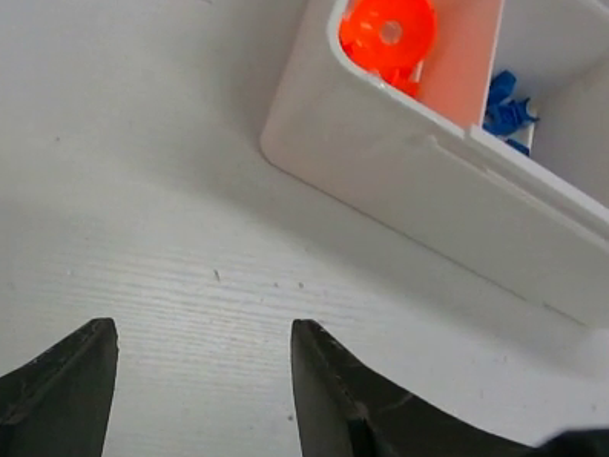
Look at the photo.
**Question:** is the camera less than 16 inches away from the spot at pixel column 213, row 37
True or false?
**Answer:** true

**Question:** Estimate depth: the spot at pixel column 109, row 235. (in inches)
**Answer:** about 10.0 inches

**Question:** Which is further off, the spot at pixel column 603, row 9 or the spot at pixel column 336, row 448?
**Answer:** the spot at pixel column 603, row 9

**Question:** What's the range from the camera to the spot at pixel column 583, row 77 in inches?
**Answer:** about 14.7 inches

